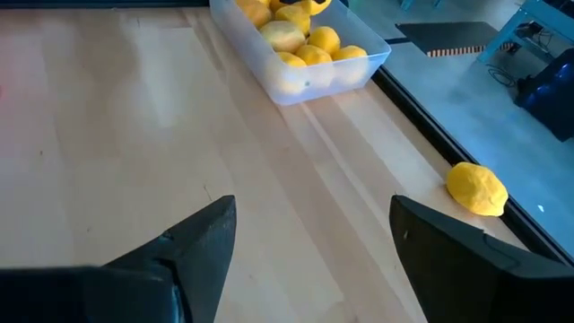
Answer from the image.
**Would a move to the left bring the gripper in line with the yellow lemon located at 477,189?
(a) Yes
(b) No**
b

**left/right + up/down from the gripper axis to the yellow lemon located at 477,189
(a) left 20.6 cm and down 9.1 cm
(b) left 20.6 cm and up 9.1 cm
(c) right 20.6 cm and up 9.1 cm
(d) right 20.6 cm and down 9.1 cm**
d

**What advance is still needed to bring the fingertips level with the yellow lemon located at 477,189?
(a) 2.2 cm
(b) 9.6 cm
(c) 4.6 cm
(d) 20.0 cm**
d

